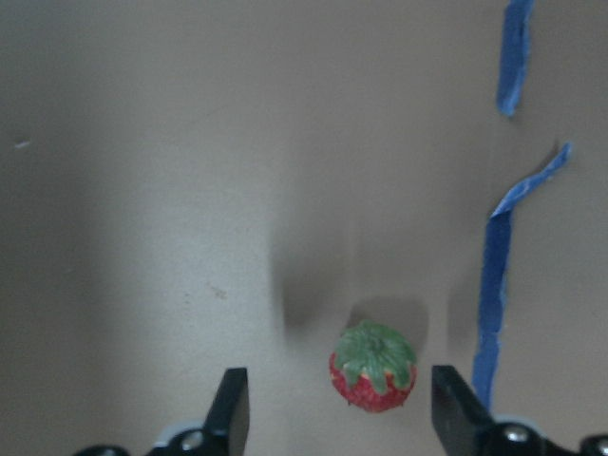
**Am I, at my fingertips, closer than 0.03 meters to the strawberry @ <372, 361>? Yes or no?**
Yes.

